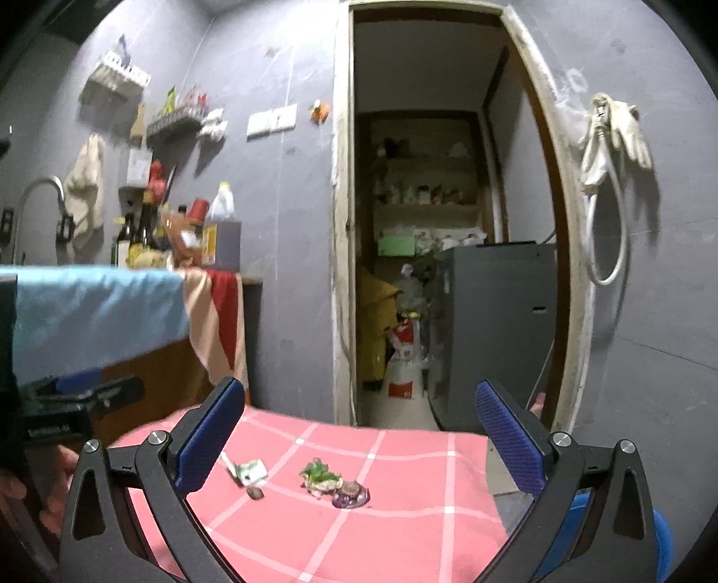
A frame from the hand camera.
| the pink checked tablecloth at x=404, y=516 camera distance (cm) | 20 |
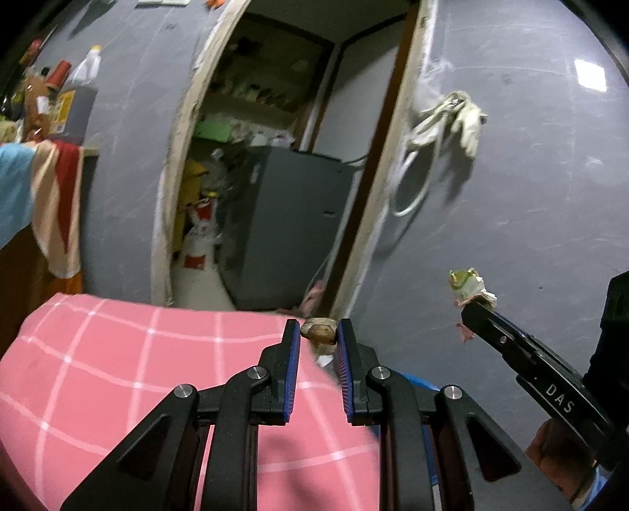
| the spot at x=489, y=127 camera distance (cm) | 56 |
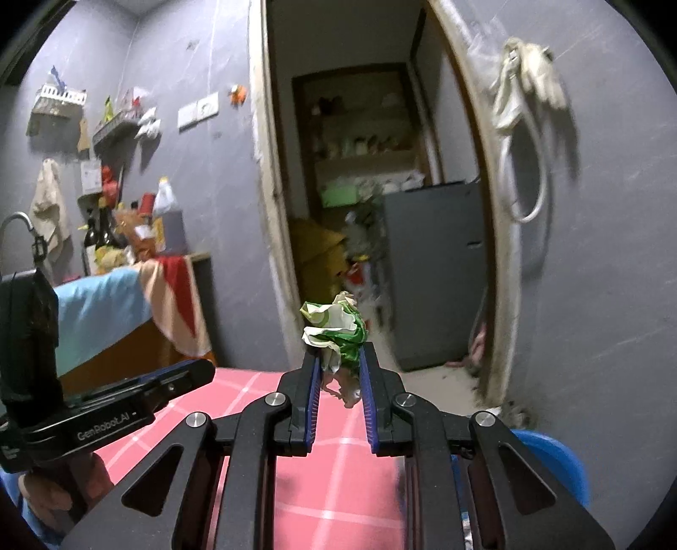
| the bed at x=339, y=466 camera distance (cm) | 23 |
